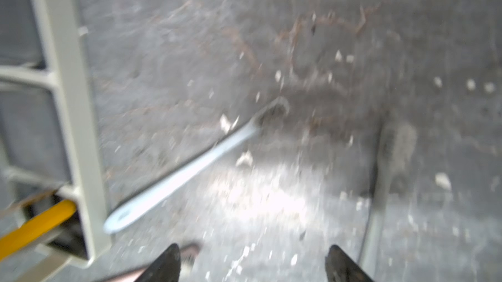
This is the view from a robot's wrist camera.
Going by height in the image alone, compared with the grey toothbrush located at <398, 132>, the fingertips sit lower.
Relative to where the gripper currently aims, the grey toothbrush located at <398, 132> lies 7.4 centimetres right and 5.0 centimetres up.
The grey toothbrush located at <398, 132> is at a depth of 9.9 centimetres.
